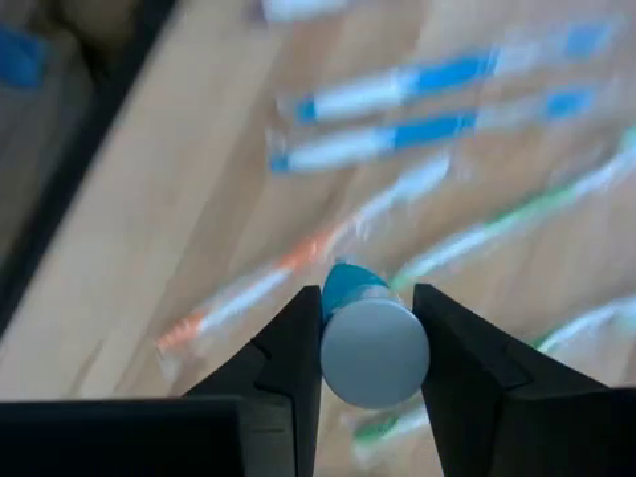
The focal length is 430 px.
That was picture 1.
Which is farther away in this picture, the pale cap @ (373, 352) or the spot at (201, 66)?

spot at (201, 66)

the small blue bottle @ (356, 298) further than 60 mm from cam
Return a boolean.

true

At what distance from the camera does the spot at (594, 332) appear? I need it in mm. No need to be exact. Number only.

229

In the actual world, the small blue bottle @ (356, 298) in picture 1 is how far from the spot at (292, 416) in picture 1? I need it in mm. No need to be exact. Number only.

32

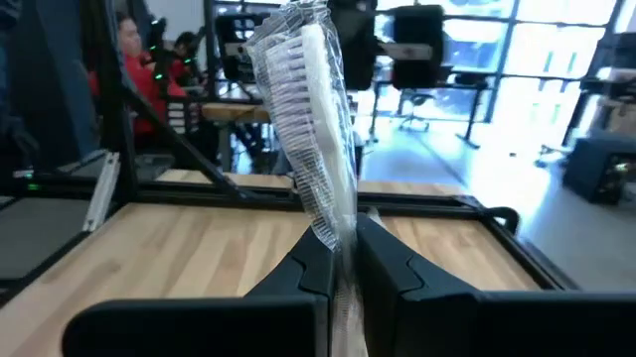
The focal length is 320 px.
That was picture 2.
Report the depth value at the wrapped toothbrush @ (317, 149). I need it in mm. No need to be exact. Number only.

84

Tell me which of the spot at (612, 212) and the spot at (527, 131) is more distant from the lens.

spot at (527, 131)

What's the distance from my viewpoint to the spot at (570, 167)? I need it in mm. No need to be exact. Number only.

2906

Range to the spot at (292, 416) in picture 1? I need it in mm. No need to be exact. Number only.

59

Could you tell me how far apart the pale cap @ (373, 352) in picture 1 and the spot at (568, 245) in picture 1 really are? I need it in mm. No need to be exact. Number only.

201

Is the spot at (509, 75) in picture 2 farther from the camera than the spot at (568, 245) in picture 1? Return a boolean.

true

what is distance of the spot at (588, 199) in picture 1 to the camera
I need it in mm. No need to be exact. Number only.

238

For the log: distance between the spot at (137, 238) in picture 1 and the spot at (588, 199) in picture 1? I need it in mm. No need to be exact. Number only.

258

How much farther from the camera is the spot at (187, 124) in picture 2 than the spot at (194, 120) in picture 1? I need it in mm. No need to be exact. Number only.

1488

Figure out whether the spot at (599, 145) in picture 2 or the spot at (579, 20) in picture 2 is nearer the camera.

spot at (599, 145) in picture 2

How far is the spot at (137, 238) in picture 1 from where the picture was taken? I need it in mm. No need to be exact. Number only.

247

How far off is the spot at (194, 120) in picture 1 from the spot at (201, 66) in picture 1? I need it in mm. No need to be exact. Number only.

34

